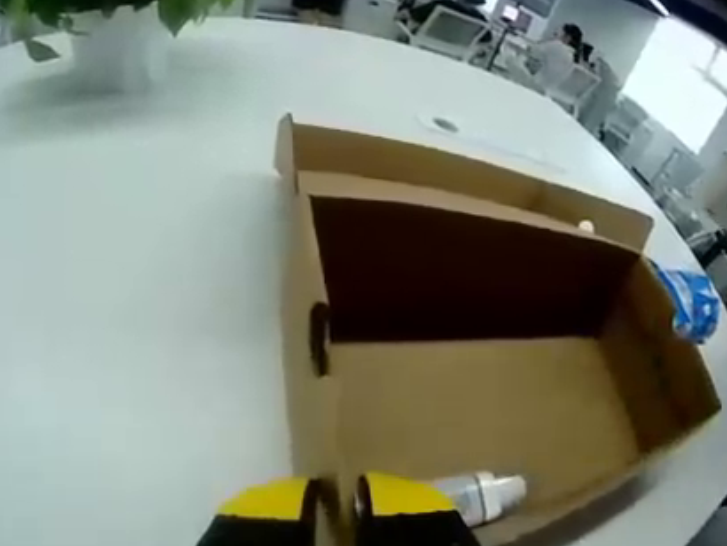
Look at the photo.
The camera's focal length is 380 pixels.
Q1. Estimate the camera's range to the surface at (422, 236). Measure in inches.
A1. 8.0 inches

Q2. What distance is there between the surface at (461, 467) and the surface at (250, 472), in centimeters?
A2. 11.8 centimeters

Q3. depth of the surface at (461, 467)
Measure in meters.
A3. 0.190 meters

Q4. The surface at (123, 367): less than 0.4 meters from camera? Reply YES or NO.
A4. YES

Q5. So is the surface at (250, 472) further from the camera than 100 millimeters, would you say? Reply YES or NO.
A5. YES

